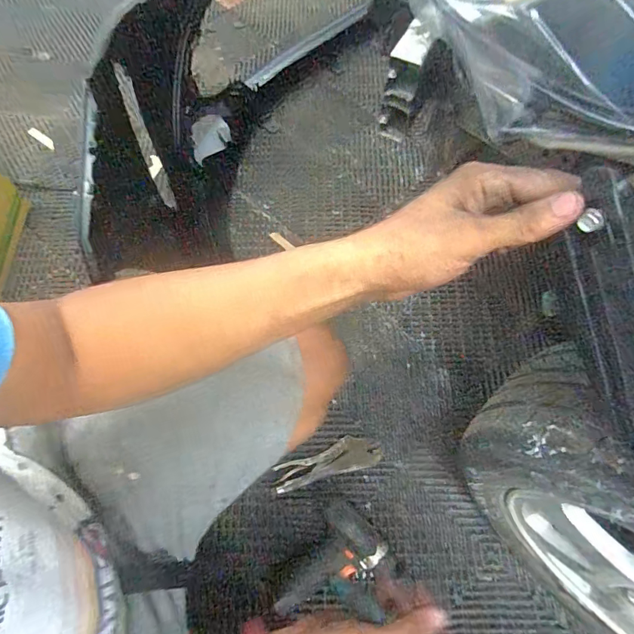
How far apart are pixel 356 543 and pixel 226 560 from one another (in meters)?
0.21

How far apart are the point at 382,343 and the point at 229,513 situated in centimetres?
42.7

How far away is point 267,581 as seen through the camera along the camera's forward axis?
2.262ft

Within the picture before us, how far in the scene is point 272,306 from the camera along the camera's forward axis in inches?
11.75

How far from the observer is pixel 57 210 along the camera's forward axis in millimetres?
1006

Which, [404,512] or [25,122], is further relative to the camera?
[25,122]

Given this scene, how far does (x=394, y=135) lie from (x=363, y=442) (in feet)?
1.72

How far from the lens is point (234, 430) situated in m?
0.46

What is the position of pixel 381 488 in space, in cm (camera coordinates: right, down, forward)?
(11.7, 31.1, 77.5)

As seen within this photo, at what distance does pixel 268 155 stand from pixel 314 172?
124mm

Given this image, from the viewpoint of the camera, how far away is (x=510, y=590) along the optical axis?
0.71m

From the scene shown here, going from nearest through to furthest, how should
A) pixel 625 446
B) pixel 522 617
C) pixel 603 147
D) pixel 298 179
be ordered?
pixel 603 147 → pixel 625 446 → pixel 522 617 → pixel 298 179

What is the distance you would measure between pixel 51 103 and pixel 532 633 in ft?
4.97

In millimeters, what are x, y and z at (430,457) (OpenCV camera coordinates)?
(209, 259, 788)

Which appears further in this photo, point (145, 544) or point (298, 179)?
point (298, 179)

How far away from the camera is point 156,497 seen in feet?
1.46

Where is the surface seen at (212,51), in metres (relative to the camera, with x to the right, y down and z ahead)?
(-0.284, -0.725, 1.166)

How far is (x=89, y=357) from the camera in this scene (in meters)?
0.31

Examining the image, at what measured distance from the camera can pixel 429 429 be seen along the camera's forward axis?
801 mm

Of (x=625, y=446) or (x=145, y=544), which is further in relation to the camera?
(x=145, y=544)

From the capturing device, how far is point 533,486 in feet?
1.53

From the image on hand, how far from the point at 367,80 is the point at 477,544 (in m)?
1.11

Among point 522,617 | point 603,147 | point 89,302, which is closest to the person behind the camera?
point 603,147
